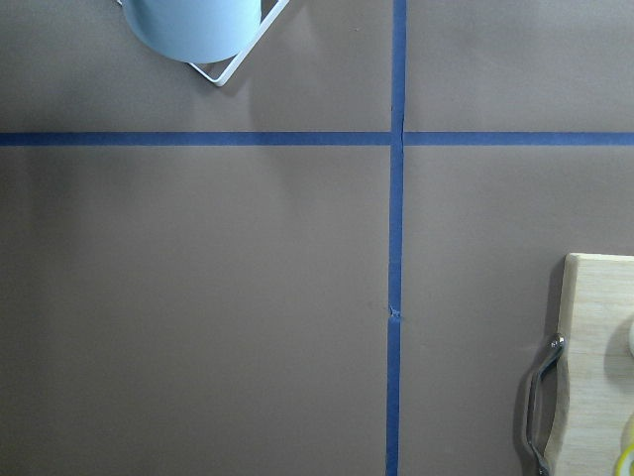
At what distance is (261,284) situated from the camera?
35.6 centimetres

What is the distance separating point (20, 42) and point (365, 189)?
11.05 inches

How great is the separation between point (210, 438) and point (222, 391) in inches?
1.59

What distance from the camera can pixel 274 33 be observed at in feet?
1.115

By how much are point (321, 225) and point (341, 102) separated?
3.65 inches

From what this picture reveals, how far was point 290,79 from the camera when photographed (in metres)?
0.343

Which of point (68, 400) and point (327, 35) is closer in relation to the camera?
point (327, 35)

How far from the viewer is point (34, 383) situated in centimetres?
36.4

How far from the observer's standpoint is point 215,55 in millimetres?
250

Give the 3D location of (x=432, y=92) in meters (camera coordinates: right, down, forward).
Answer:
(0.085, -0.110, 0.342)

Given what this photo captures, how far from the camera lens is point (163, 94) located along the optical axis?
0.344 m

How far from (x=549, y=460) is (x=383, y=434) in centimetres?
12.9

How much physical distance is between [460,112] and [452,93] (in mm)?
15

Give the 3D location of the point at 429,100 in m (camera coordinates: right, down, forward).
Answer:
(0.083, -0.104, 0.342)

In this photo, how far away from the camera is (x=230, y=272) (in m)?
0.356

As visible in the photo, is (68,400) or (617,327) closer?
(617,327)

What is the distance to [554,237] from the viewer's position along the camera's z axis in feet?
1.147

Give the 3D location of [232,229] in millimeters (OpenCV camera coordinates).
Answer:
(-65, -9, 353)

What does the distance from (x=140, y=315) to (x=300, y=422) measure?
152mm

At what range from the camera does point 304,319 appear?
1.175 feet
